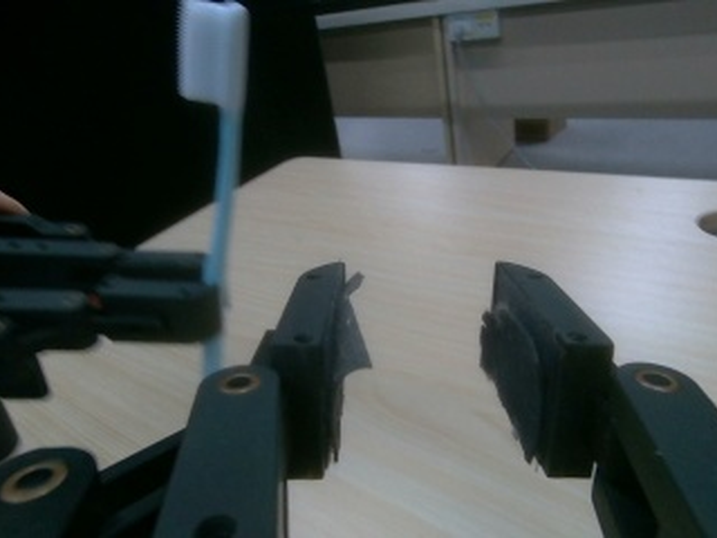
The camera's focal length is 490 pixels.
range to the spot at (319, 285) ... 9.1 centimeters
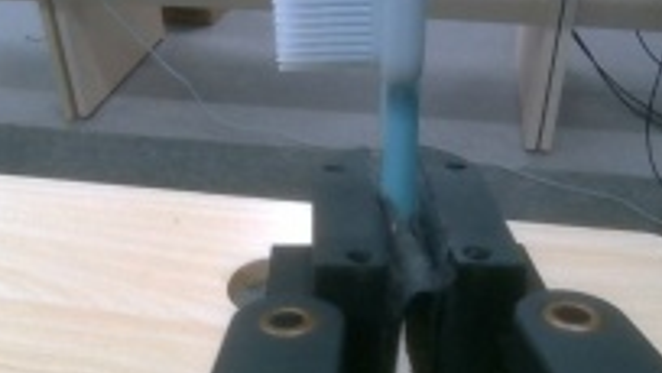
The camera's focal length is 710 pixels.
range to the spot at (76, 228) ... 46.2 centimeters
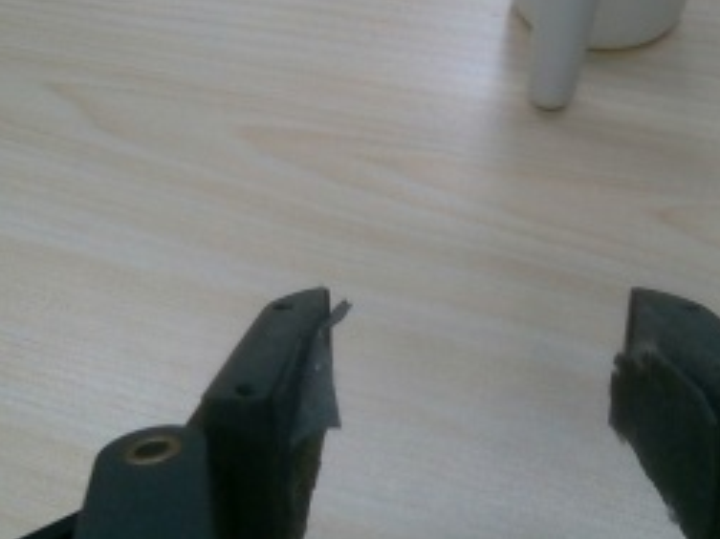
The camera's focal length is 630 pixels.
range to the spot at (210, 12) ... 27.9 centimeters
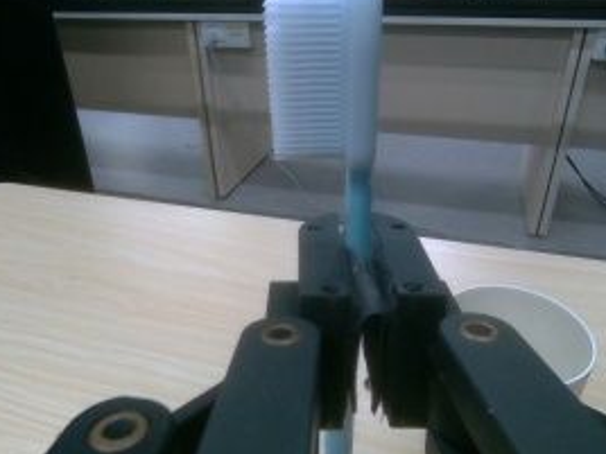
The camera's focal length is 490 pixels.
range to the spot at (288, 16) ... 7.9 centimeters
